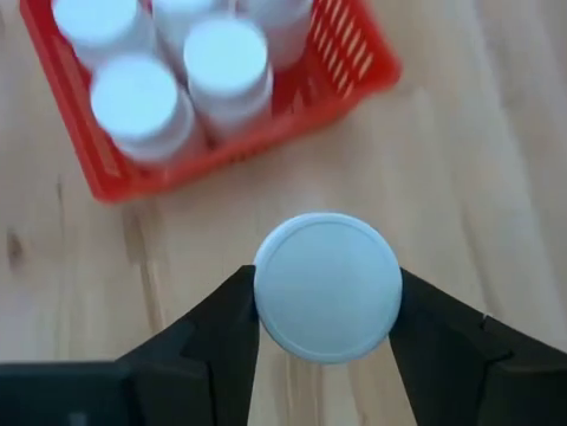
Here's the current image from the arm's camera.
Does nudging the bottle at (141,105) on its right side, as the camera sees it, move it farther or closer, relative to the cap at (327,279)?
farther
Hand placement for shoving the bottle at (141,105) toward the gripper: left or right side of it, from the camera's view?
left
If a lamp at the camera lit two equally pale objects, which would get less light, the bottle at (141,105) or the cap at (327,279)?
the bottle
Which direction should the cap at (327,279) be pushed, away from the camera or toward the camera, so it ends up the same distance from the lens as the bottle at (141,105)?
away from the camera
